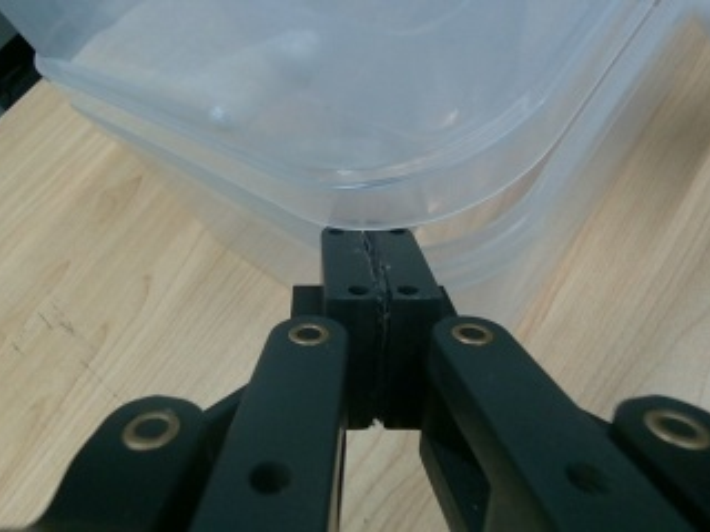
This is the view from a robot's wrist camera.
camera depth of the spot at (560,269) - 20.5 centimeters
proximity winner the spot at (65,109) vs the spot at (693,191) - the spot at (693,191)
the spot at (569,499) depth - 4.9 centimeters
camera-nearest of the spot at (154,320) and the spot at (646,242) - the spot at (646,242)
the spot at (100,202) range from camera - 29.4 centimeters
